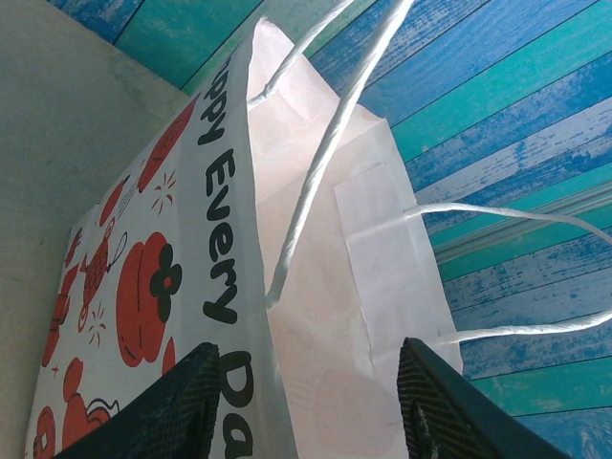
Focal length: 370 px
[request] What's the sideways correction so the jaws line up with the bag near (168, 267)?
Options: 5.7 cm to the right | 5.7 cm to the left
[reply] 5.7 cm to the left
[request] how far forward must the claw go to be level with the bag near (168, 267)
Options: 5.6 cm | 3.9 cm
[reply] 5.6 cm
